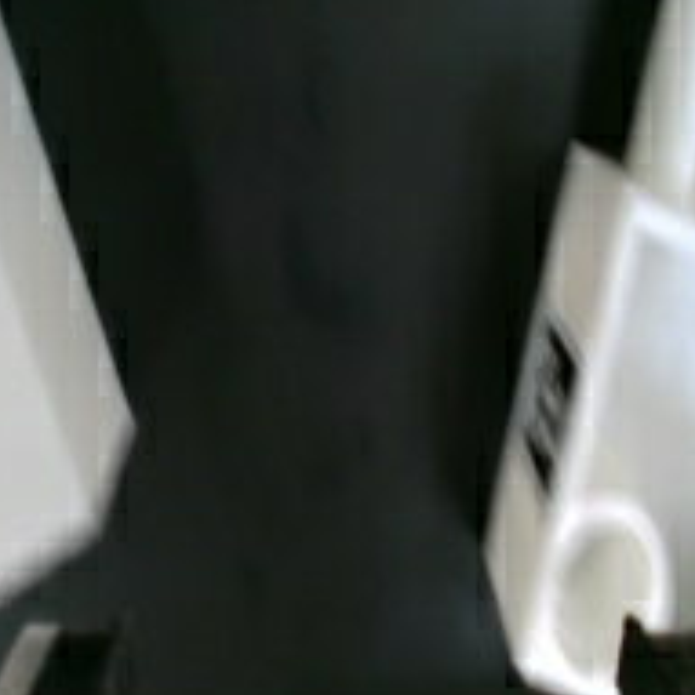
Checking: how far is the spot at pixel (358, 100) from my camera right now? -> around 148 mm
From where this photo was taken, how far away is the spot at pixel (372, 431)? -> around 167 mm
Report the depth value at the spot at pixel (289, 20). -> around 144 mm
depth of the spot at pixel (347, 402) -> around 165 mm
What distance is the spot at pixel (311, 256) from the camera at? -> around 156 mm
Tell me the distance from the viewpoint to the spot at pixel (365, 234). -> around 155 mm
Straight-line distance, the spot at pixel (347, 402) to the spot at pixel (358, 100)? -> around 48 mm
